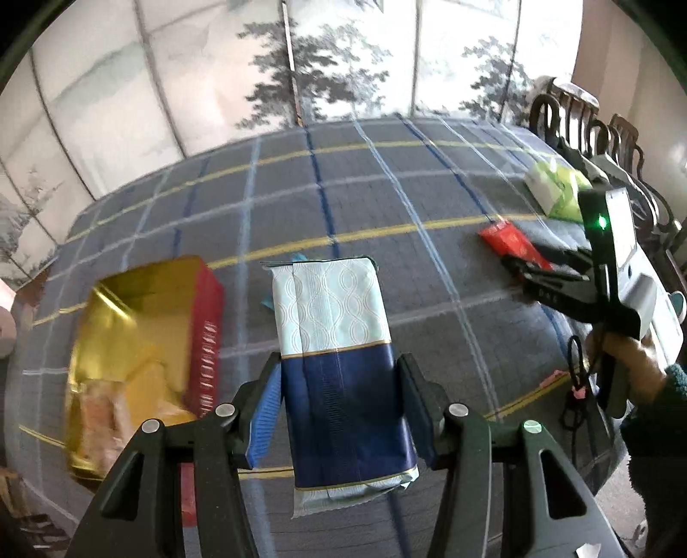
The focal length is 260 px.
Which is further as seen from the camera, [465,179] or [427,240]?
[465,179]

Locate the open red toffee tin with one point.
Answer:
[142, 344]

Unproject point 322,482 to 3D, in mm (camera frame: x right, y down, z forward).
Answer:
(-8, 77, 87)

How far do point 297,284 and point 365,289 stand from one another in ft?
0.10

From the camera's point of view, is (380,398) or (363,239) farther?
(363,239)

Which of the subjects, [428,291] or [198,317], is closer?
[198,317]

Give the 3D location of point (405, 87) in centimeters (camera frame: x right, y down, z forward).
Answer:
(25.6, -83.7, 82.1)

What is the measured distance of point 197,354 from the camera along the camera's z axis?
0.18m

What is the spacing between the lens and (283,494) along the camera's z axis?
0.16m

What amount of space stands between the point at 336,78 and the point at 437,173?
0.71 metres

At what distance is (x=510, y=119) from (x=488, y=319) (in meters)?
1.36

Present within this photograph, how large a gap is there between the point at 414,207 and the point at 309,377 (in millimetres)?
275

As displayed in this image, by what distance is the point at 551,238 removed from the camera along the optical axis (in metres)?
0.28

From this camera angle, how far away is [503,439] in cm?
6.1

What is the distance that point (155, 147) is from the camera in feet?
2.42

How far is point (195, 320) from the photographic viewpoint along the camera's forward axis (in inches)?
7.37

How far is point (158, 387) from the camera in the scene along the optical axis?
0.478 feet

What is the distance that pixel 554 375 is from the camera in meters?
0.19
